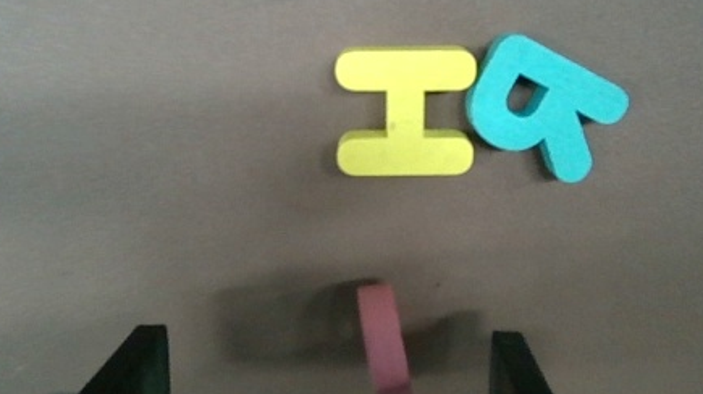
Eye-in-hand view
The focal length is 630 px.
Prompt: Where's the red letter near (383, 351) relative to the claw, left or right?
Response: Right.

